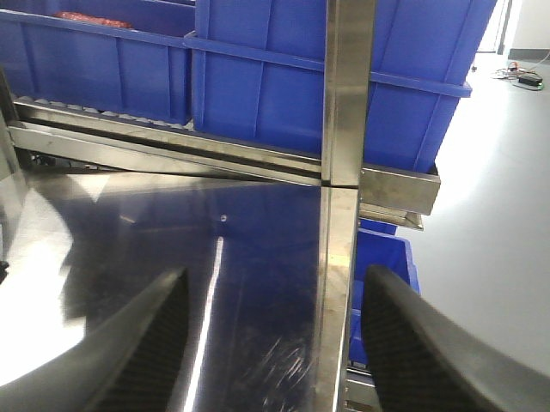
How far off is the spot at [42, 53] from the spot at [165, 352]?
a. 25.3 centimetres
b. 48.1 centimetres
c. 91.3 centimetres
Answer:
c
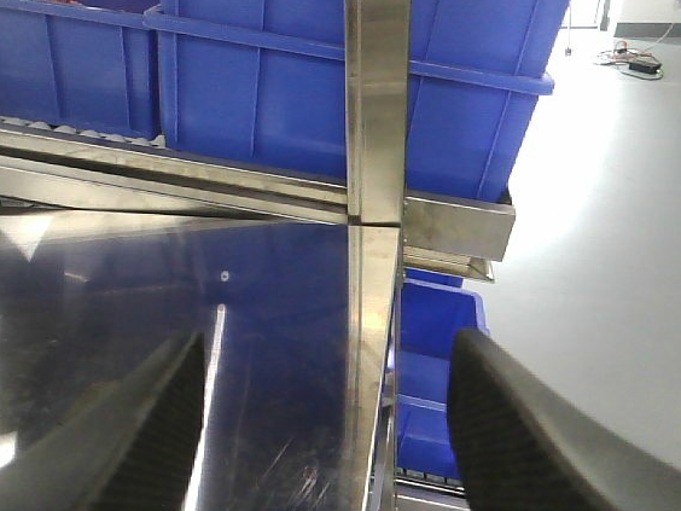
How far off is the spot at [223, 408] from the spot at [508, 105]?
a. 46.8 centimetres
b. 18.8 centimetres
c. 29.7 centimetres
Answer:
a
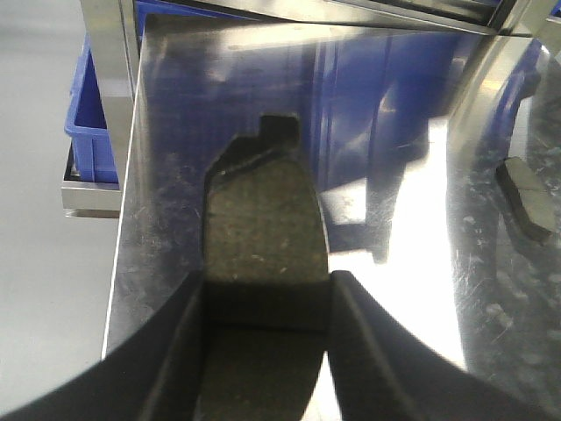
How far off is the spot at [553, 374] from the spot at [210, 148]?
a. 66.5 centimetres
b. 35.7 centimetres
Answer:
b
